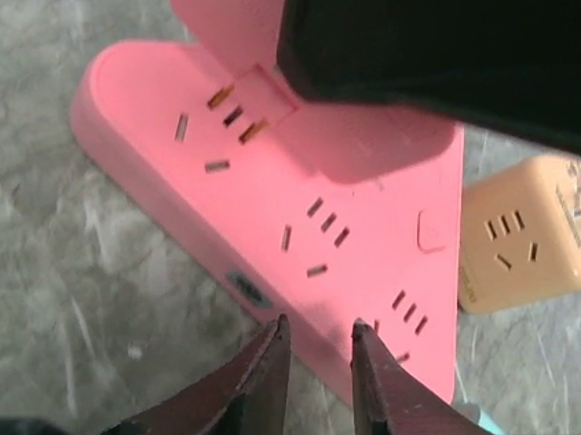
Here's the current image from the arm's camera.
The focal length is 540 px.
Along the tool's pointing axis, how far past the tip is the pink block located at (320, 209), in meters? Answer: 0.039m.
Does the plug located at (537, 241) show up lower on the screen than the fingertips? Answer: No.
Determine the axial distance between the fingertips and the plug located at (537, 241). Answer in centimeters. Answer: 6.4cm.
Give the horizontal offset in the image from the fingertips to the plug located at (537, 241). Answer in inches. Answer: 3.3in to the right.
